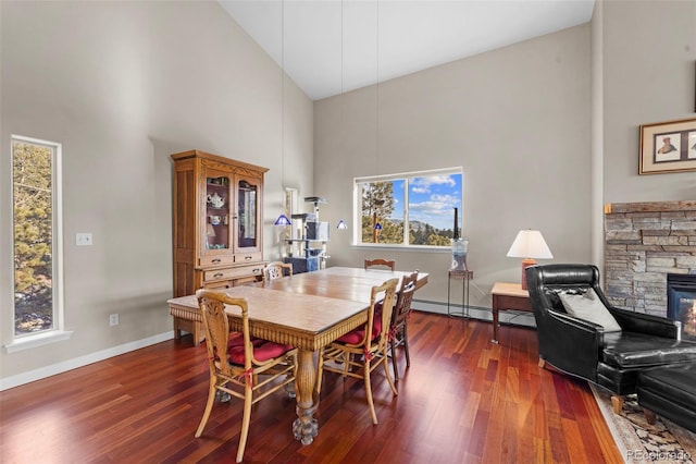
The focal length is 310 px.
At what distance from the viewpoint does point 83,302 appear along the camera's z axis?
2.87 meters

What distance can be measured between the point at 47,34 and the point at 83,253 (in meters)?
1.90

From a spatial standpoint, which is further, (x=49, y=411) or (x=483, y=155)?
(x=483, y=155)

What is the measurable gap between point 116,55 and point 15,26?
0.72 metres

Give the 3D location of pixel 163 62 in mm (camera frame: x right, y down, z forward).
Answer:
(-2087, -1914, 3457)

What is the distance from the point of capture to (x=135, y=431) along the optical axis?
76.0 inches

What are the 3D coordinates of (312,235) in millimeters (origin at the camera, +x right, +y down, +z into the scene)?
(-568, 61, 4910)

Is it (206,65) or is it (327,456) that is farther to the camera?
(206,65)

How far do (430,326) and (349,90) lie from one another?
161 inches

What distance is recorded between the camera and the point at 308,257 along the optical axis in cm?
489

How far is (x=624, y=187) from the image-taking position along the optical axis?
302 cm

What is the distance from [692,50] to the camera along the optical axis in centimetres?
278

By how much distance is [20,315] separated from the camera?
8.31 ft

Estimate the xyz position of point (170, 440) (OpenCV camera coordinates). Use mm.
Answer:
(-1076, 1260, 1848)

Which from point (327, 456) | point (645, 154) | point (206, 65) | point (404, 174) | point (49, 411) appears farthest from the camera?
point (404, 174)

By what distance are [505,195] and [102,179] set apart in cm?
465

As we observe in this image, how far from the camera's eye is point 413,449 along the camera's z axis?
1786 mm

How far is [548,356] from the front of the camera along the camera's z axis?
2.72m

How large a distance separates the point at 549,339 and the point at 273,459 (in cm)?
244

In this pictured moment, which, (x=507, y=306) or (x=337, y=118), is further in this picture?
(x=337, y=118)

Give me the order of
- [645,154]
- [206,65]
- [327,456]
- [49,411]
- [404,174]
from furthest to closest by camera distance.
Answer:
[404,174] > [206,65] > [645,154] > [49,411] > [327,456]

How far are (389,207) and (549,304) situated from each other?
9.26 ft

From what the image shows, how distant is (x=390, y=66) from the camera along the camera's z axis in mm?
4652
